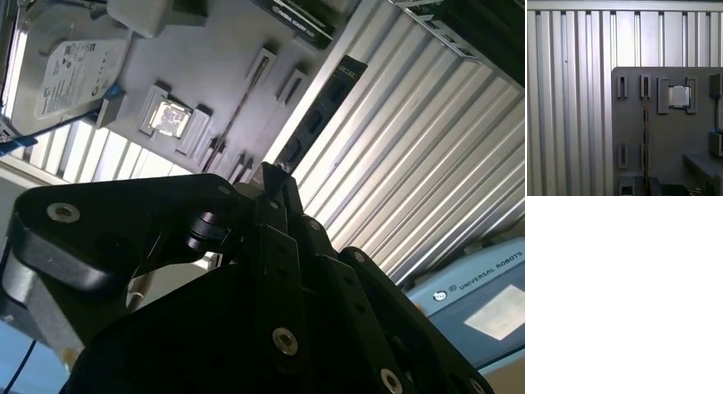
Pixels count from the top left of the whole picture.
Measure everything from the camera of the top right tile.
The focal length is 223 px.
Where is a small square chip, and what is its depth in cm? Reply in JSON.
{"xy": [678, 95], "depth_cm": 35.4}
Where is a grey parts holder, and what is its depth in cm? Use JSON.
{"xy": [674, 140], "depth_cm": 36.6}
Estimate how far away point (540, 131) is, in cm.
36.1
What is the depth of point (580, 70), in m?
0.36
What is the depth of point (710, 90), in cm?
35.8
